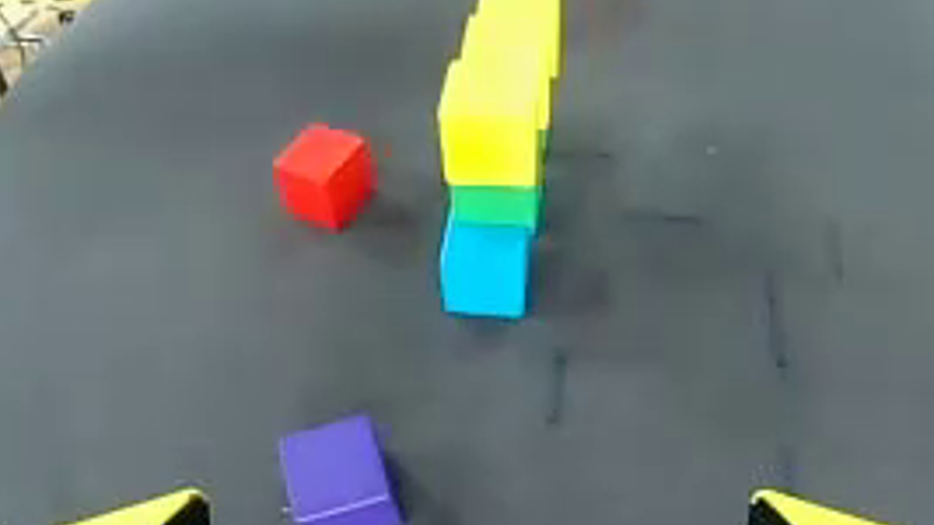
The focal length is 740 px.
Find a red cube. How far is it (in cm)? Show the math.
Pixel: (323, 173)
Opposite edges: (303, 219), (345, 134)
Size in pixels = sqrt((345 - 303)**2 + (219 - 134)**2) = 95 px
Real size ~ 4.1 cm
Distance = focal length * real size / size in pixels = 740 * 4.1 / 95 = 31.9 cm
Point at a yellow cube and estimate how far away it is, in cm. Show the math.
Pixel: (487, 113)
Opposite edges: (489, 68), (489, 183)
Size in pixels = 183 - 68 = 115 px
Real size ~ 3.8 cm
Distance = focal length * real size / size in pixels = 740 * 3.8 / 115 = 24.5 cm
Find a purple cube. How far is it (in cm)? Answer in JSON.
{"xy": [330, 463], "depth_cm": 21.2}
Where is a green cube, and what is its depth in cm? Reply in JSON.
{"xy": [508, 208], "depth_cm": 26.1}
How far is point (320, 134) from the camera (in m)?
0.314
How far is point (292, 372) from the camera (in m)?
0.269
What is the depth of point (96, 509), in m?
0.231
